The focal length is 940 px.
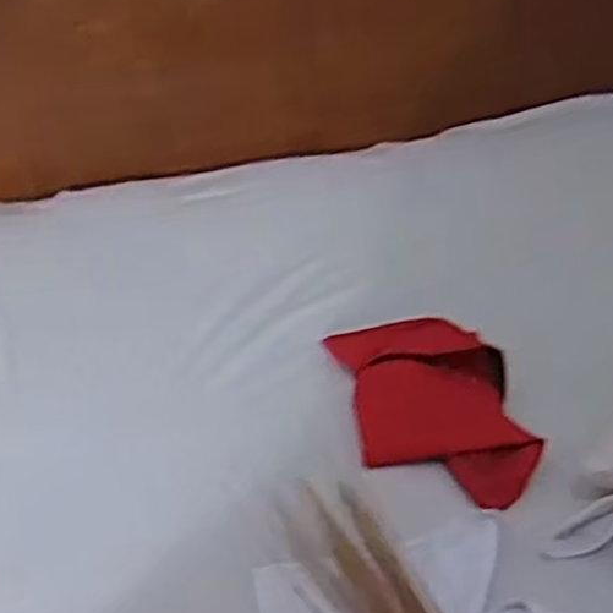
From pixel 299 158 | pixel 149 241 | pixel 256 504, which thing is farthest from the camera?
pixel 299 158

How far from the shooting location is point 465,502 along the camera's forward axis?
0.86 metres

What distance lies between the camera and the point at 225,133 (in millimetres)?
1595

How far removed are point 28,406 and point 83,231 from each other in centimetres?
52.4

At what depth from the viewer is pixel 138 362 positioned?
111.4 centimetres

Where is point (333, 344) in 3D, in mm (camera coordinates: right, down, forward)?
(32, 48, 1128)

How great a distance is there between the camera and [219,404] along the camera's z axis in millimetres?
1024

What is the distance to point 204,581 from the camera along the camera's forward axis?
78.4cm

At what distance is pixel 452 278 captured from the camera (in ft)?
3.92

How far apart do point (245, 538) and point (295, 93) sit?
93.8cm

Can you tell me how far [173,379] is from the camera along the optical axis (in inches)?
42.26

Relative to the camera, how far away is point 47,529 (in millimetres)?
850

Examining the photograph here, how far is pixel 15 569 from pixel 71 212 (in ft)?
2.70

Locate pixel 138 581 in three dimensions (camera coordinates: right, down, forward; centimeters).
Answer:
(-14.5, 23.9, 79.3)

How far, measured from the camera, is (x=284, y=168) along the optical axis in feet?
5.19

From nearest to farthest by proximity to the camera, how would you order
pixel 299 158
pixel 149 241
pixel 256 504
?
pixel 256 504, pixel 149 241, pixel 299 158

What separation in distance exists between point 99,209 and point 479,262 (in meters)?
0.65

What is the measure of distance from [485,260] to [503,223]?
0.245ft

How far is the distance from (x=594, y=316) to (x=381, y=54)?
68.2cm

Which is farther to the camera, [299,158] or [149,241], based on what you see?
[299,158]

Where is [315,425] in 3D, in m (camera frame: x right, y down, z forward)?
(0.009, 0.126, 0.982)
